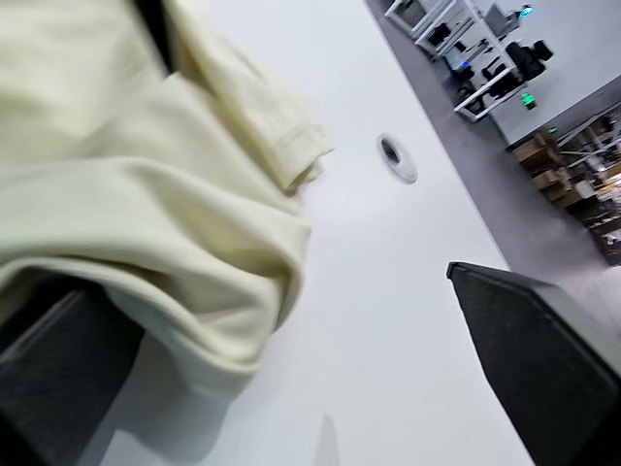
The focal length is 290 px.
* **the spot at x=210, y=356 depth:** 7.3 cm
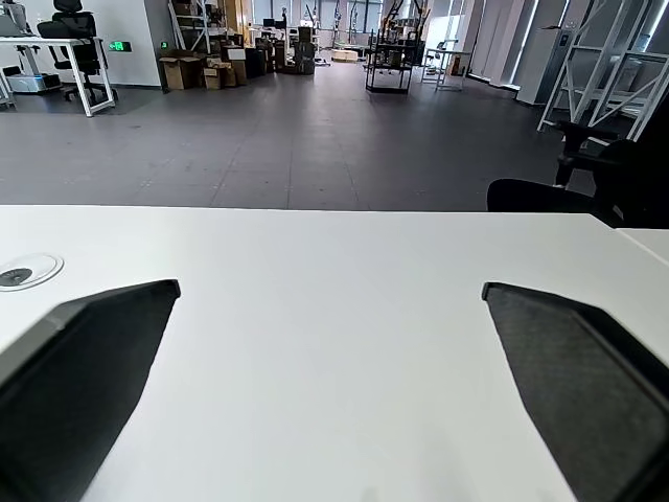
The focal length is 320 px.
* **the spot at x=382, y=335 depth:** 27.0 cm
